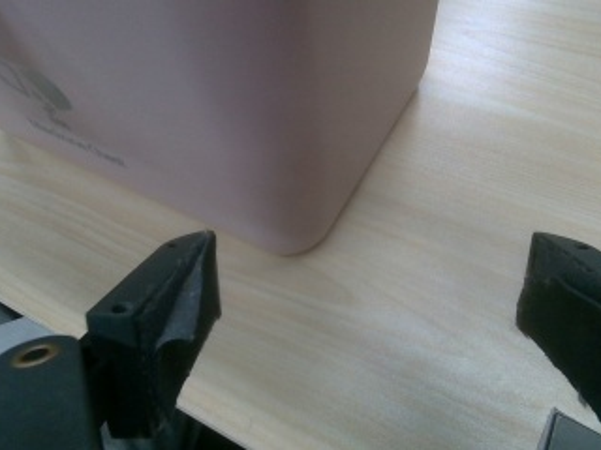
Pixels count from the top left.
Depth-wise, how much farther is point (64, 252) than point (239, 158)? Use a full sentence.
=> Point (64, 252) sits deeper in the scene than point (239, 158), by 0.066 m.
The box at (207, 104) is how far from the camera? Use a full sentence. If something is missing from the image, reply "NOT_FOUND".
=> The z-distance from the camera to the box at (207, 104) is 0.112 m.
What's the range from the camera to point (308, 60)? Use a full sentence.
=> As far as I can tell, point (308, 60) is 0.104 m from the camera.
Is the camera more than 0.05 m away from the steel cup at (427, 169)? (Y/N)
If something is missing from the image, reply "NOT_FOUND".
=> NOT_FOUND
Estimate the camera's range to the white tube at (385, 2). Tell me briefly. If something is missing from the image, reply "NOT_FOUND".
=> NOT_FOUND
